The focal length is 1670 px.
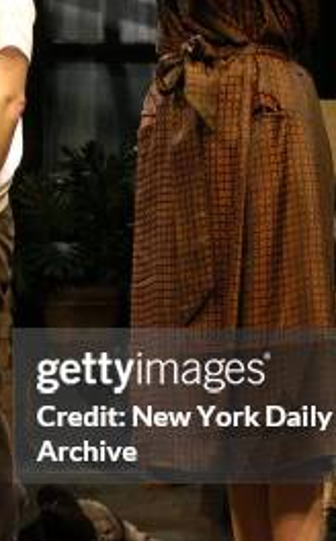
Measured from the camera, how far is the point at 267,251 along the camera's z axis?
2330 mm

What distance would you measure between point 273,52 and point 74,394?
5.95 ft

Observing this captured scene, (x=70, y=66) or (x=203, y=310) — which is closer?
(x=203, y=310)

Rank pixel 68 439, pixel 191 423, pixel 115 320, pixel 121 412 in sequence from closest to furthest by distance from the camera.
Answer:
pixel 191 423 → pixel 121 412 → pixel 68 439 → pixel 115 320

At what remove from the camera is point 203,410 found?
2.31m

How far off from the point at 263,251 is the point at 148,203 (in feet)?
0.62

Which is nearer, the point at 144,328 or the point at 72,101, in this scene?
the point at 144,328

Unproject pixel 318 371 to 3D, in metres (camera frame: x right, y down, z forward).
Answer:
(0.21, 0.14, 2.35)

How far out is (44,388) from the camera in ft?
15.7

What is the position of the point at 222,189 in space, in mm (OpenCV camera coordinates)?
(76, -113, 2331)

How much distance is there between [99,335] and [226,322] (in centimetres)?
620

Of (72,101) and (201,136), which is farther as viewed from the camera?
(72,101)

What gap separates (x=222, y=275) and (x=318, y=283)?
0.45 ft

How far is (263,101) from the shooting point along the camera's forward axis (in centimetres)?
233

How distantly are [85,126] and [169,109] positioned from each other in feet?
22.5

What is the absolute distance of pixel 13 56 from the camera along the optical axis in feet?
9.69

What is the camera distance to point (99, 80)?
9215 millimetres

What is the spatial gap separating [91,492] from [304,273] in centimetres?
440

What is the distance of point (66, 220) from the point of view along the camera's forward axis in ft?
27.5

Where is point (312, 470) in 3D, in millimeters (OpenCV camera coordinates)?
(203, 281, 2372)

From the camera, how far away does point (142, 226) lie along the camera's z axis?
7.92ft

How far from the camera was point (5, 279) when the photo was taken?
3040 mm

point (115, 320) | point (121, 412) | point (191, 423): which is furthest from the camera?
point (115, 320)
